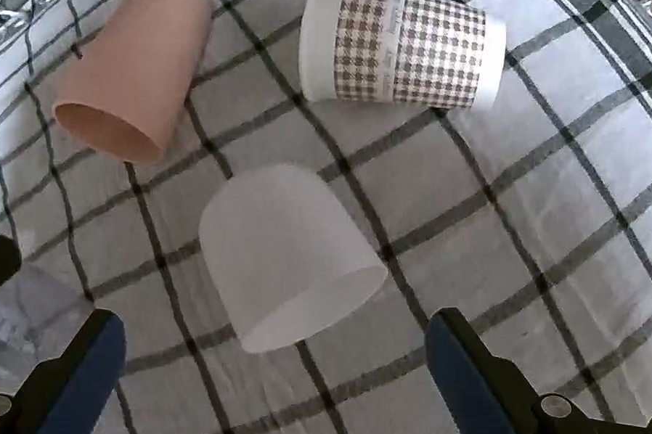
Does moving the pink cup located at (120,96) a short way to the left in the image take it farther from the white cup located at (290,260)? Yes.
After rotating the image 180 degrees, is the pink cup located at (120,96) on the right or left of the white cup located at (290,260)? Right.
Taking x to grow rightward, would the offset dx = x_centre - x_object for the black-and-white plaid cloth located at (604,227) be positive or negative? Negative.
In standard image coordinates, where y grows downward, which of the pink cup located at (120,96) or the white cup located at (290,260) has the smaller y value? The pink cup.
